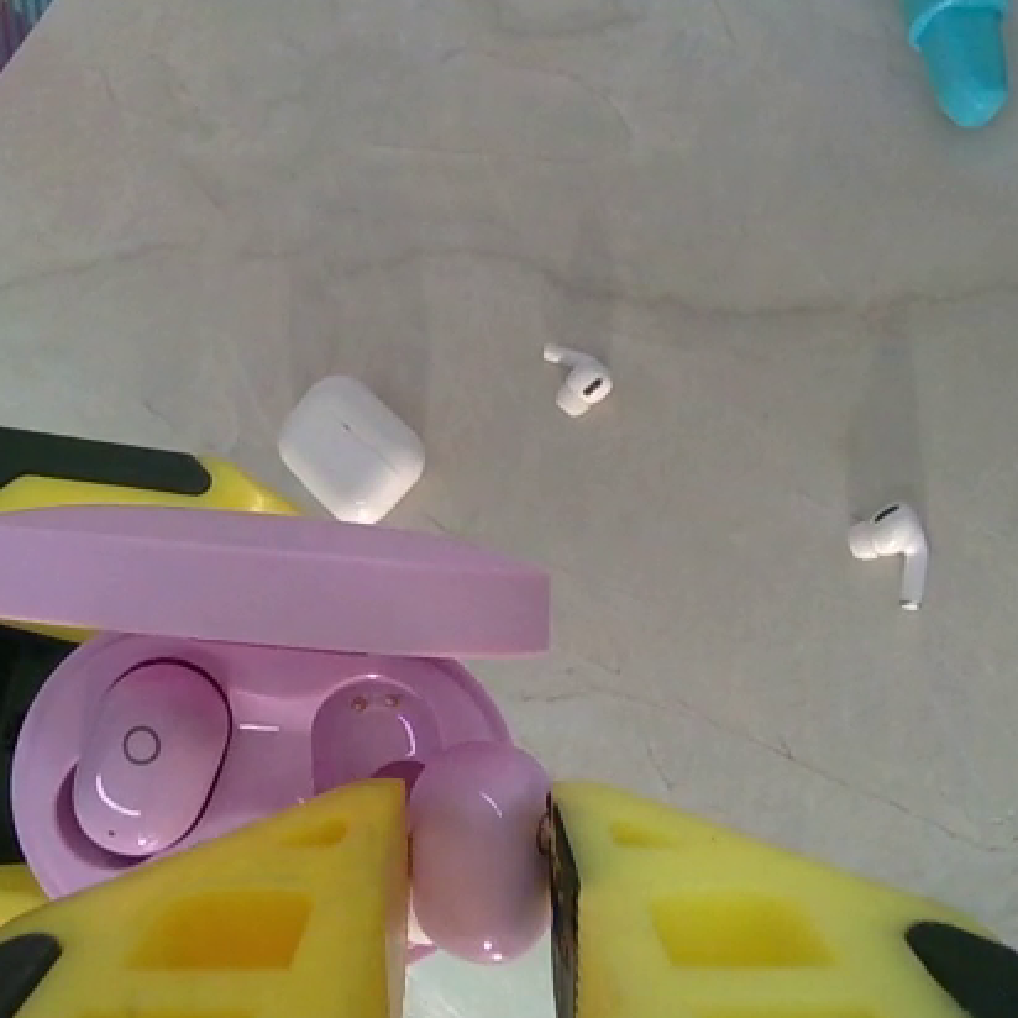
Query: Does the white case at pixel (x=352, y=445) have to move farther from or closer to the camera to get to the pink charging case at pixel (x=55, y=722)?
Result: Closer
Query: In this photo, which way must the pink charging case at pixel (x=55, y=722) travel vertically to reach the white case at pixel (x=352, y=445): up or down?
Result: Up
Query: Does the white case at pixel (x=352, y=445) measure more than 8 cm in width? True or false?
Result: False
